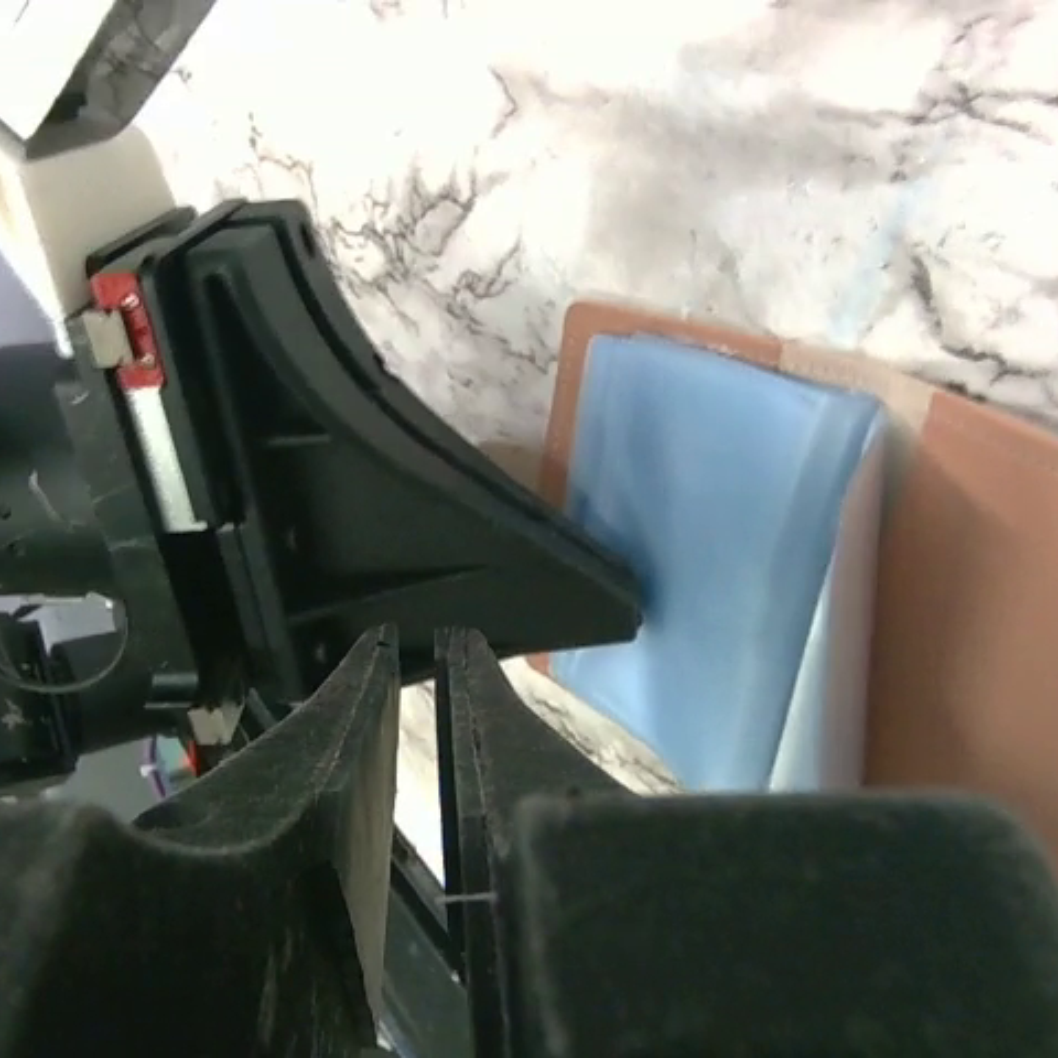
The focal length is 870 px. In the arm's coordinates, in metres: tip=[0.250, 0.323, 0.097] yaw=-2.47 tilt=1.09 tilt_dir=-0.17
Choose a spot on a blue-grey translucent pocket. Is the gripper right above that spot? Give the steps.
Blue-grey translucent pocket: at (728, 474)
Where the gripper would land: (690, 588)
Error right in the image: about 0.010 m
Error up in the image: about 0.025 m
Image right, in the arm's axes = (cos(yaw), sin(yaw)) = (cos(-2.47), sin(-2.47)) = (-0.783, -0.622)
Image up, in the arm's axes = (-sin(yaw), cos(yaw)) = (0.622, -0.783)
Move = error right * image right + error up * image up = 0.010 * (-0.783, -0.622) + 0.025 * (0.622, -0.783) = (0.008, -0.026) m
Target = tip + move = (0.250, 0.323) + (0.008, -0.026) = (0.258, 0.297) m
Length of the move = sqrt(0.008^2 + (-0.026)^2) = 0.027 m
Lined up (within 0.02 m)? 0.027 >= 0.02, so no
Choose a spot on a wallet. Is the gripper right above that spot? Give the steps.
Wallet: at (992, 651)
Where the gripper would land: (690, 588)
Error right in the image: about 0.058 m
Error up in the image: about -0.004 m
Image right, in the arm's axes = (cos(yaw), sin(yaw)) = (cos(-2.47), sin(-2.47)) = (-0.783, -0.622)
Image up, in the arm's axes = (-sin(yaw), cos(yaw)) = (0.622, -0.783)
Move = error right * image right + error up * image up = 0.058 * (-0.783, -0.622) + (-0.004) * (0.622, -0.783) = (-0.048, -0.033) m
Target = tip + move = (0.250, 0.323) + (-0.048, -0.033) = (0.202, 0.290) m
Length of the move = sqrt((-0.048)^2 + (-0.033)^2) = 0.058 m
Lined up (within 0.02 m)? 0.058 >= 0.02, so no
